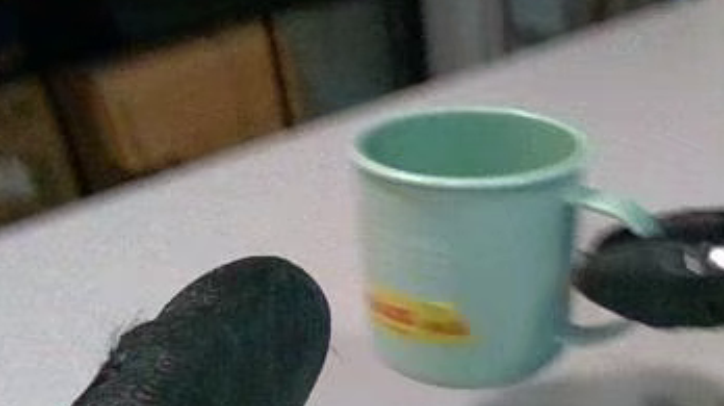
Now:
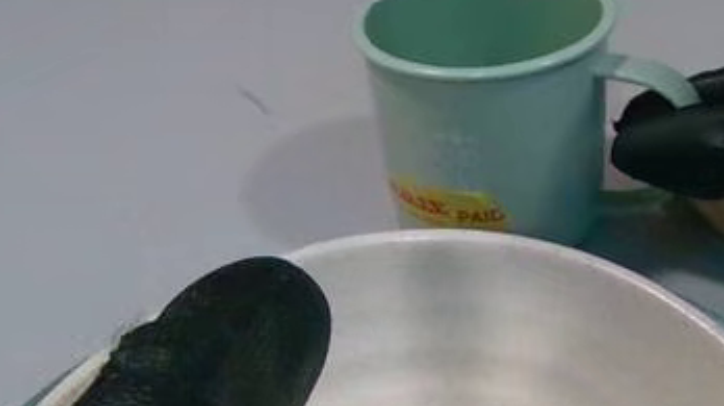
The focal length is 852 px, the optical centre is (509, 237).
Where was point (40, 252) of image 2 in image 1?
out of view
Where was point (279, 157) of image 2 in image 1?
[332, 398]
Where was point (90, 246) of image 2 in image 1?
out of view
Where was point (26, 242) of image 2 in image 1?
out of view
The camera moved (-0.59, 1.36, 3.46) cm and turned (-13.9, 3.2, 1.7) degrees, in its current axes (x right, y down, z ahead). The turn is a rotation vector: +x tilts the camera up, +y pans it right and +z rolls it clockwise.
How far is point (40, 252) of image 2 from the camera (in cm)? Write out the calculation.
Match in image 1: out of view, so can't triangulate
Depth ≈ 29.3 cm
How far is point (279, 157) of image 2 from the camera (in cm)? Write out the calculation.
Match in image 1: (332, 398)
Lens distortion: small
Corrected for the turn = (332, 398) rotated by (13.9, -3.2, -1.7) degrees = (287, 196)
Disparity in y = 196 - 157 = 39 px
Pixels from centre = 196 - 237 = -41 px
Depth = (focal length * move down - pixels from centre * move ahead) / disparity = (852 * 1.36 - (-41) * 3.46) / 39 = (1158.72 - (-141.86)) / 39 = 1300.58 / 39 = 33.3 cm
